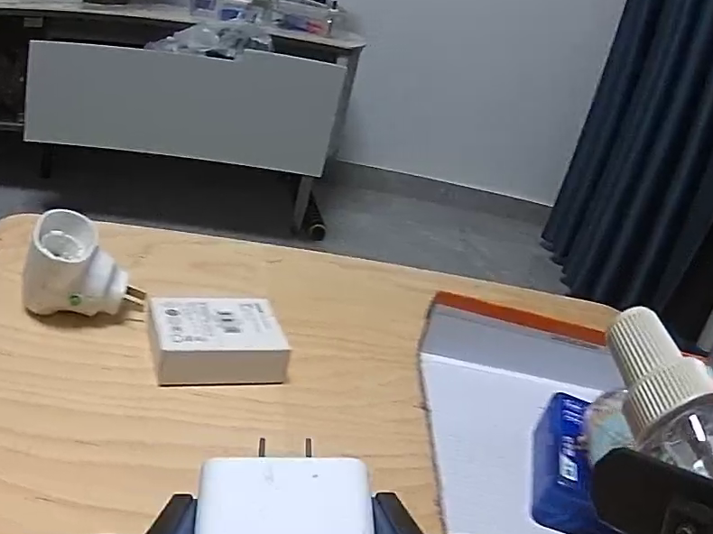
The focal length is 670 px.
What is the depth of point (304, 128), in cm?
116.0
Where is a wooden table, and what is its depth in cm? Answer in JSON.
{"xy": [72, 425], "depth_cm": 31.7}
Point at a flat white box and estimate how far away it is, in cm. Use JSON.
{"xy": [217, 339], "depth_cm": 35.8}
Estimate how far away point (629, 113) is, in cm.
128.6
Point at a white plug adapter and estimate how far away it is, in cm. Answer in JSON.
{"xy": [66, 276], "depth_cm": 35.9}
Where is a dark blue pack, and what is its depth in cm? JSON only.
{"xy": [562, 472], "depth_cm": 30.8}
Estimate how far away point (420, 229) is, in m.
1.57
